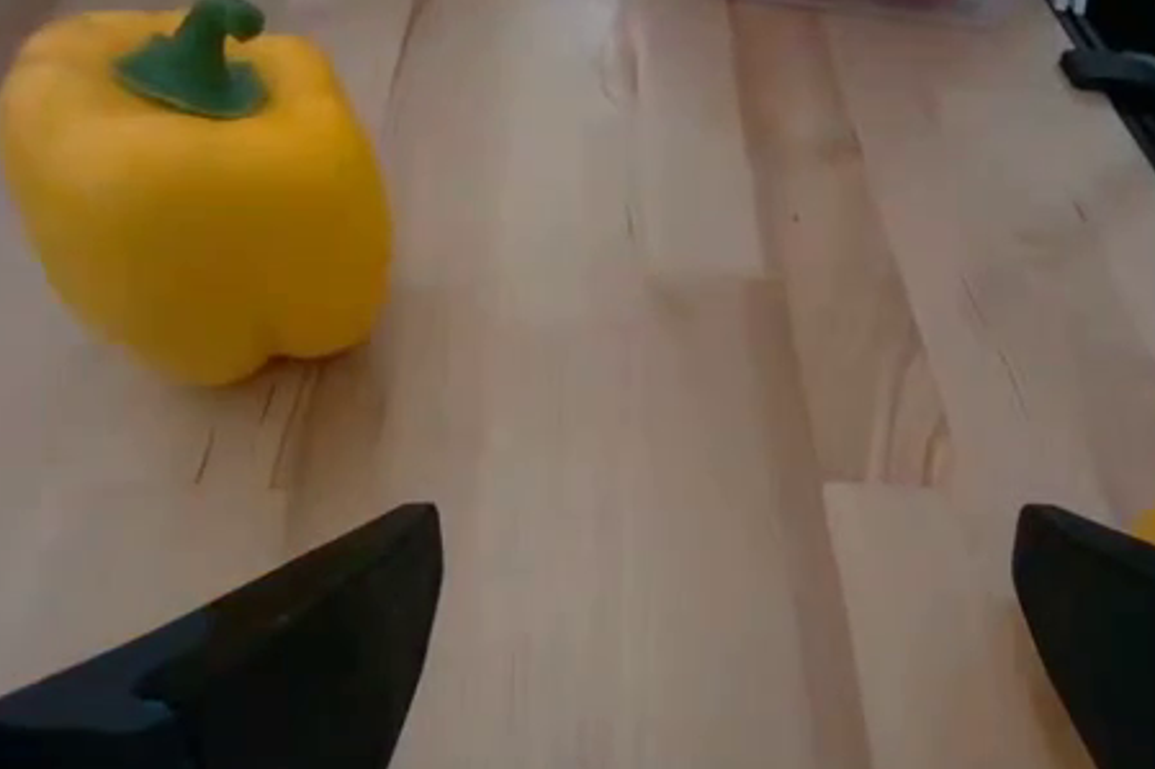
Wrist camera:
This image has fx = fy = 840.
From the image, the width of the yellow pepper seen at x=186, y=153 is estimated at 7 centimetres.
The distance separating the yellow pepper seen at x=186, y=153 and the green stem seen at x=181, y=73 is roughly 2 centimetres.
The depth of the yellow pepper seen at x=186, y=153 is 16 centimetres.
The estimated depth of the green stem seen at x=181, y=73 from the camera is 17 centimetres.
